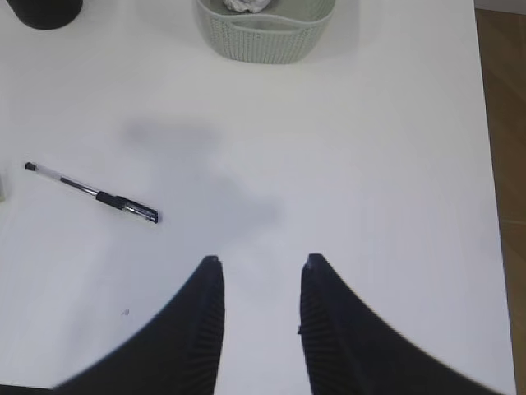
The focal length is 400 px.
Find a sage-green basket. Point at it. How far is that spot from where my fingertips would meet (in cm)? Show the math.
Where the fingertips would meet: at (260, 266), depth ≈ 12.1 cm
Sage-green basket: at (280, 34), depth ≈ 42.0 cm
Ahead = object depth - fingertip depth = 42.0 - 12.1 = 29.9 cm
Right of the fingertips ≈ 1.8 cm
Down from the fingertips ≈ -17.8 cm
Straight-line distance = sqrt(ahead^2 + right^2 + down^2) = sqrt(29.9^2 + 1.8^2 + (-17.8)^2) = 34.8 cm
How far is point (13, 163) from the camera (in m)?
0.430
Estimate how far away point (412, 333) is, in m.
0.408
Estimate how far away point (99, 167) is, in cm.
43.6
